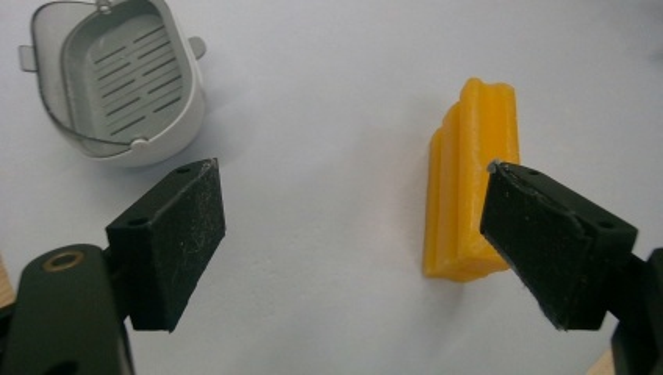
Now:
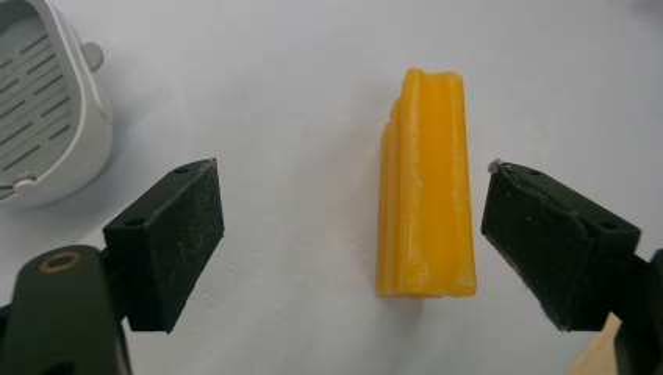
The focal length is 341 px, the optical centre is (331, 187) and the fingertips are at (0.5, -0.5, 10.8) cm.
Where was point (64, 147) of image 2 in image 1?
[175, 116]
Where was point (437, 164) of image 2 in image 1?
[494, 154]
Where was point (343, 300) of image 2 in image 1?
[392, 278]
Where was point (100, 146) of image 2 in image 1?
[195, 121]
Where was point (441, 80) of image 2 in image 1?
[496, 89]
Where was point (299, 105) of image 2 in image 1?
[358, 108]
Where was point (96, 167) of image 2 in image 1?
[187, 140]
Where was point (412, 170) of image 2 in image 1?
[473, 157]
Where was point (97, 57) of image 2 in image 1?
[201, 48]
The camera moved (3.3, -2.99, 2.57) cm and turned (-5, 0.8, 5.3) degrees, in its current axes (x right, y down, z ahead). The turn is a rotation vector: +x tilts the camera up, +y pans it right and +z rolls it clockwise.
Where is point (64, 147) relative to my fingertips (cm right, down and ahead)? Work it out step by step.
In image 1: (175, 116)
Lens distortion: small
With the camera's turn undone = (175, 116) rotated by (5, -0.8, -5.3) degrees = (158, 99)
Disparity in x = 158 - 64 = 94 px
Pixels from centre = 158 - 331 = -173 px
Depth = (focal length × move right - pixels from centre × move ahead) / disparity = (341 × 3.3 - (-173) × 2.57) / 94 = (1125.3 - (-444.61)) / 94 = 1569.91 / 94 = 16.7 cm
Right of the camera = (x - centre x) × depth / focal length = (64 - 331) × 16.7 / 341 = -13.1 cm
Down from the camera = (y - centre y) × depth / focal length = (147 - 187) × 16.7 / 341 = -2.0 cm
Offset = (right, down, depth) - fingertips = (-13.1, -2.0, 16.7) - (0.5, -0.5, 10.8) = (-13.6, -1.5, 5.9) cm
Between the fingers? no
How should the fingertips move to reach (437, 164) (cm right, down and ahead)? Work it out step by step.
In image 1: (494, 154)
Lens distortion: small
With the camera's turn undone = (494, 154) rotated by (5, -0.8, -5.3) degrees = (485, 109)
Disparity in y = 109 - 164 = -55 px
Pixels from centre = 109 - 187 = -78 px
Depth = (focal length × move down - pixels from centre × move ahead) / disparity = (341 × (-2.99) - (-78) × 2.57) / (-55) = (-1019.59 - (-200.46)) / (-55) = -819.13 / (-55) = 14.9 cm
Right of the camera = (x - centre x) × depth / focal length = (437 - 331) × 14.9 / 341 = 4.6 cm
Down from the camera = (y - centre y) × depth / focal length = (164 - 187) × 14.9 / 341 = -1.0 cm
Offset = (right, down, depth) - fingertips = (4.6, -1.0, 14.9) - (0.5, -0.5, 10.8) = (4.1, -0.5, 4.1) cm
Between the fingers? no
